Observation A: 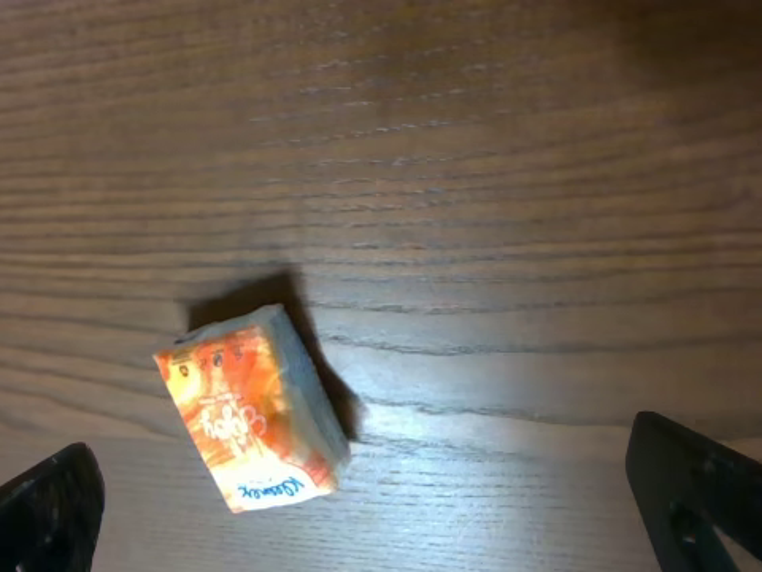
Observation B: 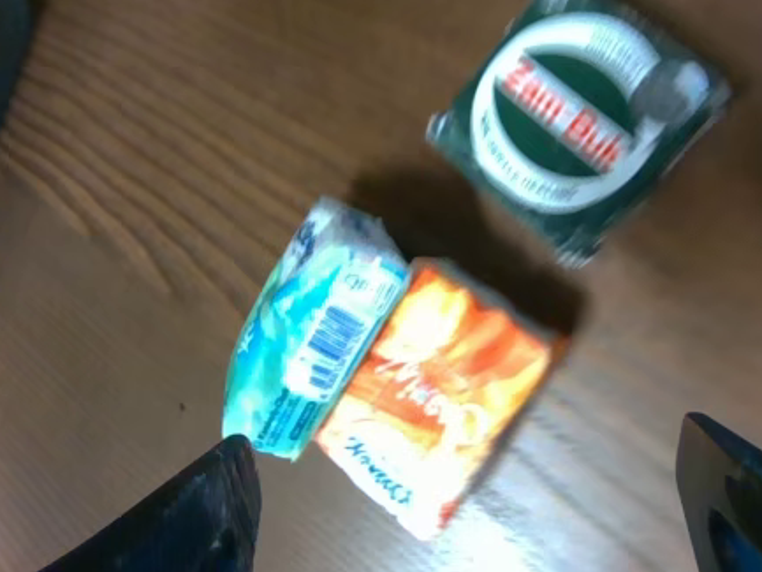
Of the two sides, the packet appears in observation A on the left.
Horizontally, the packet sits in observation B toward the right.
